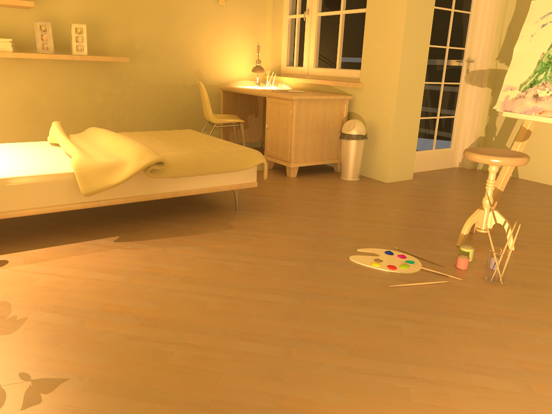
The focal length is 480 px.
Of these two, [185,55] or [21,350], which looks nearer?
[21,350]

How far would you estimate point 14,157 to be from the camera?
2.82 m

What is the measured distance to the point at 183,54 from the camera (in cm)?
496

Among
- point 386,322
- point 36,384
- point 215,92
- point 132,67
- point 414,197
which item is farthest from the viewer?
point 215,92

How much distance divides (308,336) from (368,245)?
1071 millimetres

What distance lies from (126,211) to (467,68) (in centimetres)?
360

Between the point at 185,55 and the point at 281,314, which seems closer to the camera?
the point at 281,314

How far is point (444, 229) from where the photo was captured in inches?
122

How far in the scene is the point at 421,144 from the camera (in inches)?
186

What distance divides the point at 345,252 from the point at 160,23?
3.33 metres

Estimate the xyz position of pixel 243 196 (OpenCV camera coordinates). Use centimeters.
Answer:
(-25, -8, 364)

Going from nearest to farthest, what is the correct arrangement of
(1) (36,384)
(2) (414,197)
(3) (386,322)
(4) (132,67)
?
(1) (36,384) < (3) (386,322) < (2) (414,197) < (4) (132,67)

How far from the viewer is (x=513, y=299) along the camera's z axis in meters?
2.17

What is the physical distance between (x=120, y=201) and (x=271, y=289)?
1120 millimetres

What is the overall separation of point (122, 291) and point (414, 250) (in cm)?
159

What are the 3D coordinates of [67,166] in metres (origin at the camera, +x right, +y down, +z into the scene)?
(-1.16, -0.23, 2.66)

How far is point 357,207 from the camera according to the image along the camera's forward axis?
137 inches

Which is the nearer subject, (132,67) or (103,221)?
(103,221)

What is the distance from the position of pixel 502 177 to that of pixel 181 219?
2.14 meters

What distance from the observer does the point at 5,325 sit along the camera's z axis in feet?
5.87

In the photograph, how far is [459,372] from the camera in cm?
163

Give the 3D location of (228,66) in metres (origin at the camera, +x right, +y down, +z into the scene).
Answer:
(-0.53, -1.55, 5.28)

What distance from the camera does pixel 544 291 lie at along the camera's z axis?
226 cm
